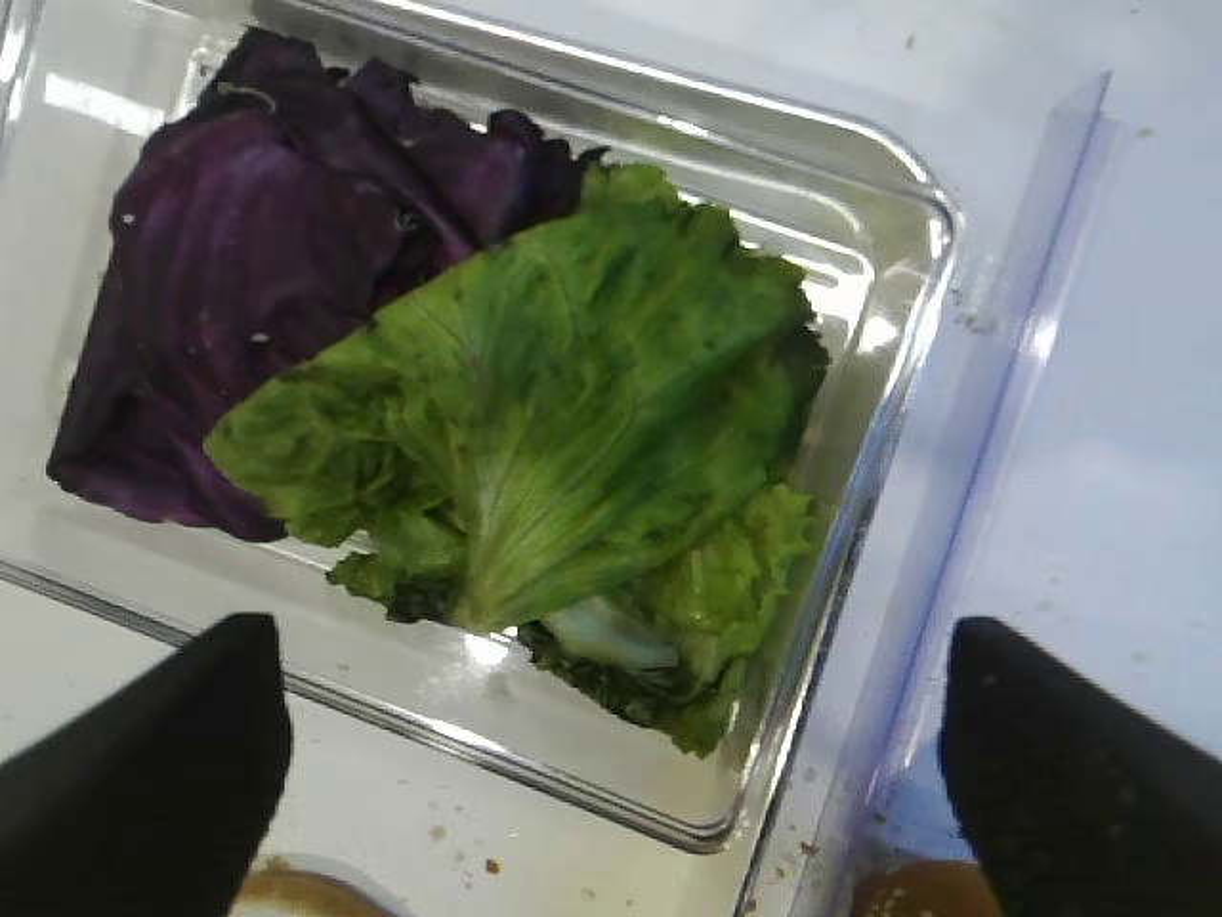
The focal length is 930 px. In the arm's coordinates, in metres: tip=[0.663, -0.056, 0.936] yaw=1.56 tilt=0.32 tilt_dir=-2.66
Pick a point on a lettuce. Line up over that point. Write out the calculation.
Lettuce: pixel (554, 411)
Spot straight below the gripper: (671, 544)
Offset right in the image: about -0.024 m
Offset up in the image: about 0.029 m
Image right, in the arm's axes = (cos(yaw), sin(yaw)) = (cos(1.56), sin(1.56)) = (0.011, 1.000)
Image up, in the arm's axes = (-sin(yaw), cos(yaw)) = (-1.000, 0.011)
Move = offset right * image right + offset up * image up = -0.024 * (0.011, 1.000) + 0.029 * (-1.000, 0.011) = (-0.029, -0.024) m
Target = tip + move = (0.663, -0.056) + (-0.029, -0.024) = (0.634, -0.080) m
Length of the move = sqrt((-0.029)^2 + (-0.024)^2) = 0.038 m
Lined up before moving (within 0.02 m)? 0.038 >= 0.02, so no
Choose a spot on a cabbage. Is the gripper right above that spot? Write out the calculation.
Cabbage: pixel (230, 249)
Spot straight below the gripper: (671, 544)
Offset right in the image: about -0.094 m
Offset up in the image: about 0.061 m
Image right, in the arm's axes = (cos(yaw), sin(yaw)) = (cos(1.56), sin(1.56)) = (0.011, 1.000)
Image up, in the arm's axes = (-sin(yaw), cos(yaw)) = (-1.000, 0.011)
Move = offset right * image right + offset up * image up = -0.094 * (0.011, 1.000) + 0.061 * (-1.000, 0.011) = (-0.062, -0.093) m
Target = tip + move = (0.663, -0.056) + (-0.062, -0.093) = (0.601, -0.149) m
Length of the move = sqrt((-0.062)^2 + (-0.093)^2) = 0.112 m
Lined up (within 0.02 m)? 0.112 >= 0.02, so no
